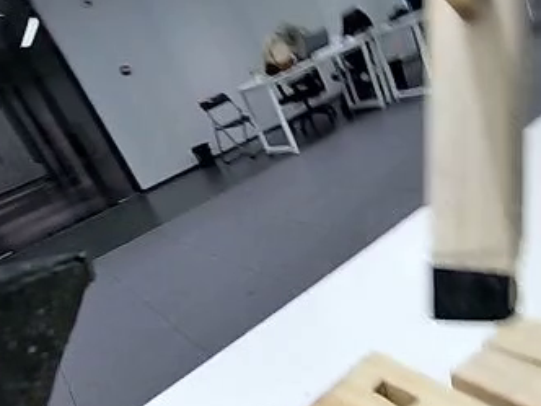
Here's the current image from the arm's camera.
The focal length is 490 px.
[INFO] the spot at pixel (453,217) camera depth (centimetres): 12.8
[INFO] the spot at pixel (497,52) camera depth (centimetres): 12.9
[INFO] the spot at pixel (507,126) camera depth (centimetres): 12.7
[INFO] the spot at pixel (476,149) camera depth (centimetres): 12.8
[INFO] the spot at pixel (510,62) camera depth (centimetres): 12.8
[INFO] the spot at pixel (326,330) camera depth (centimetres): 40.9
